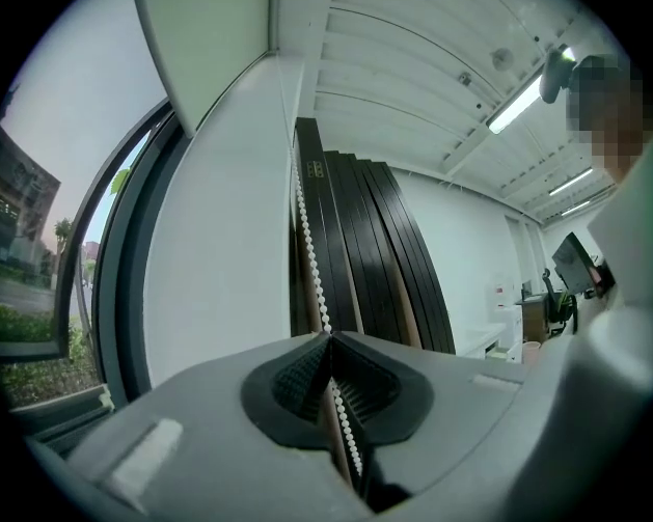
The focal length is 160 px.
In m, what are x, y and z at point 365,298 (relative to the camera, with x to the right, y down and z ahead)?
(0.104, 0.099, 0.400)

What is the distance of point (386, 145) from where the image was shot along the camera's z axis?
1.491 meters

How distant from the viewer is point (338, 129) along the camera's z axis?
1322 mm

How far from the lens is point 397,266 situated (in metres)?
0.433

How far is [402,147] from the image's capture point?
1500mm

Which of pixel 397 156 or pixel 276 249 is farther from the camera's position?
pixel 397 156

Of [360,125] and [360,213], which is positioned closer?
[360,213]

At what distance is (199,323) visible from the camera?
0.181 metres

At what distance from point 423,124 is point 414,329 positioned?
1.964 meters

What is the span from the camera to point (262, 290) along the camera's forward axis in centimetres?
20.6

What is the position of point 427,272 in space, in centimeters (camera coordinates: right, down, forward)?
(31.3, 3.7, 43.9)

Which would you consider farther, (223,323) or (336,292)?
(336,292)

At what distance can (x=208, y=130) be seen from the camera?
0.259 m

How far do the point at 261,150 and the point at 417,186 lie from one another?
2080 millimetres

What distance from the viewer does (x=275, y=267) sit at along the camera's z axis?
0.705 ft

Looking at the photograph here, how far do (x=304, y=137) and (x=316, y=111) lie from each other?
133.2cm

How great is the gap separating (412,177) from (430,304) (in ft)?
6.450

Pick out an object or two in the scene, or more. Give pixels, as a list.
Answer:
- white bead chain (310,254)
